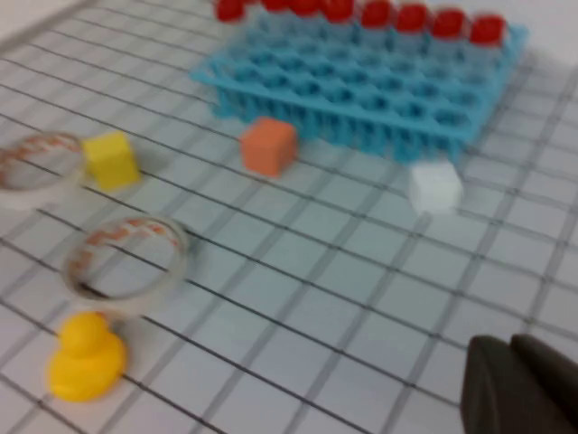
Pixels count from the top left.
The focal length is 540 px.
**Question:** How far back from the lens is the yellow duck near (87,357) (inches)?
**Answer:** 13.2

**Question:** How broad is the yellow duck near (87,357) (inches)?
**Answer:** 1.7

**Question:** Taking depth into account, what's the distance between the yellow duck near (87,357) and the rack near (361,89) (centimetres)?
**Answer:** 30.6

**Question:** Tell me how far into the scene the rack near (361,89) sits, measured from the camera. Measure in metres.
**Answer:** 0.474

